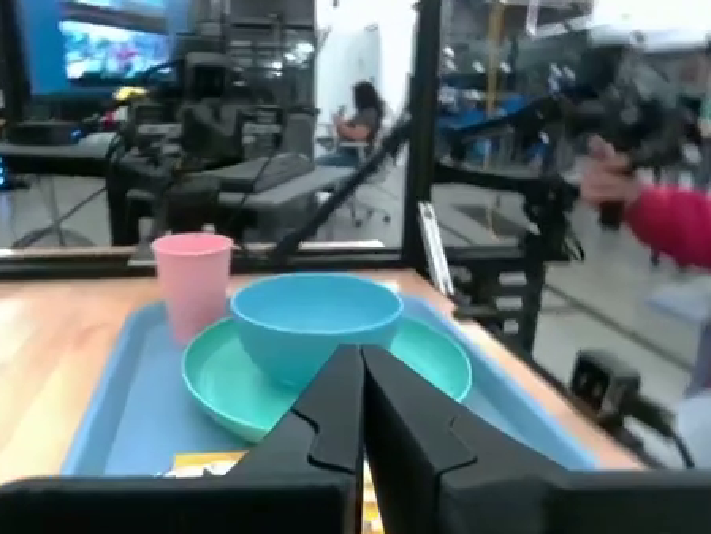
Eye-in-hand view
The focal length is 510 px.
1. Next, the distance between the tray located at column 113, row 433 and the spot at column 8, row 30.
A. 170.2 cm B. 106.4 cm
B
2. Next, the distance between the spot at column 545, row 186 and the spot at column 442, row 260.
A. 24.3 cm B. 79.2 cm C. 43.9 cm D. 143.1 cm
A
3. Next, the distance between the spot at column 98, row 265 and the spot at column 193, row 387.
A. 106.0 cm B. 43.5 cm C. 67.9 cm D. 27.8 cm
B
